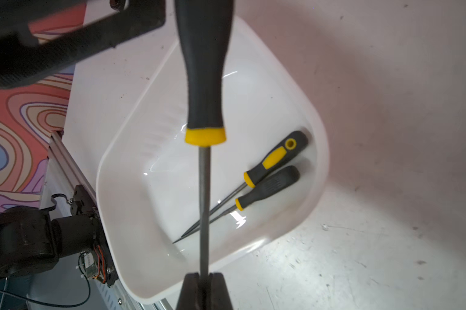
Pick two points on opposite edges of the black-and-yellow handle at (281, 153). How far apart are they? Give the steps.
Actual size ≈ 6.2 cm
Edges: (247, 184), (304, 134)
Size in the image = √((304 − 247)² + (184 − 134)²) = 76 px
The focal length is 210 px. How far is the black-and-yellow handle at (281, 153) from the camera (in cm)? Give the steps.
Distance from the camera = focal length × actual size / size in the image = 210 × 6.2 / 76 = 17.1 cm
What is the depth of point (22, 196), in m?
0.58
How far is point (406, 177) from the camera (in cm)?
13.7
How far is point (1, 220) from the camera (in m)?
0.28
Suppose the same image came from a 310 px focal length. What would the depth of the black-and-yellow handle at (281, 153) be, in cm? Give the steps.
Distance from the camera = focal length × actual size / size in the image = 310 × 6.2 / 76 = 25.3 cm
